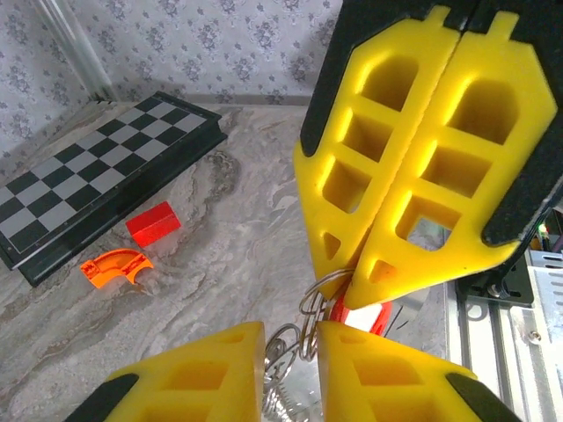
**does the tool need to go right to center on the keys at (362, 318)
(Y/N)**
Y

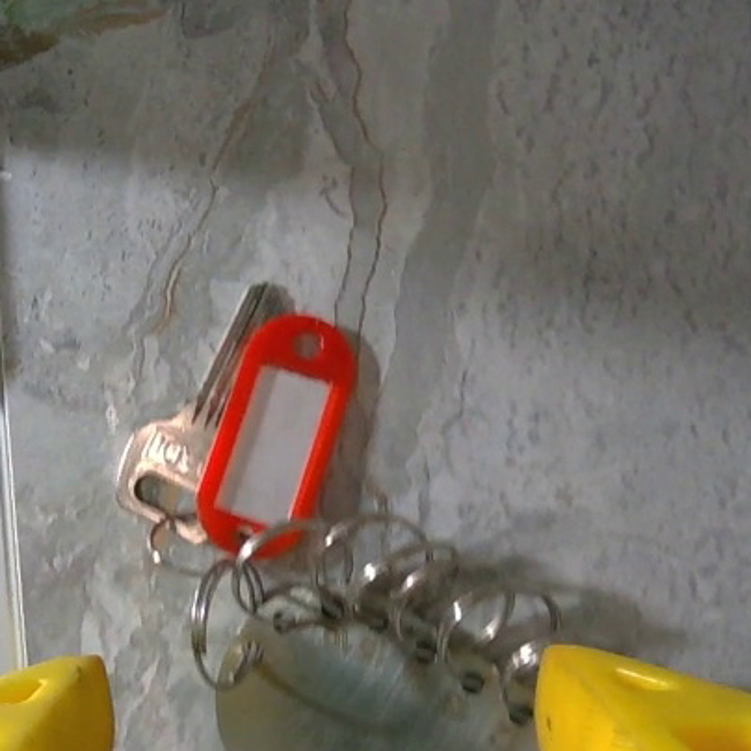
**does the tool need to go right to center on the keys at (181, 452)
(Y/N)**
N

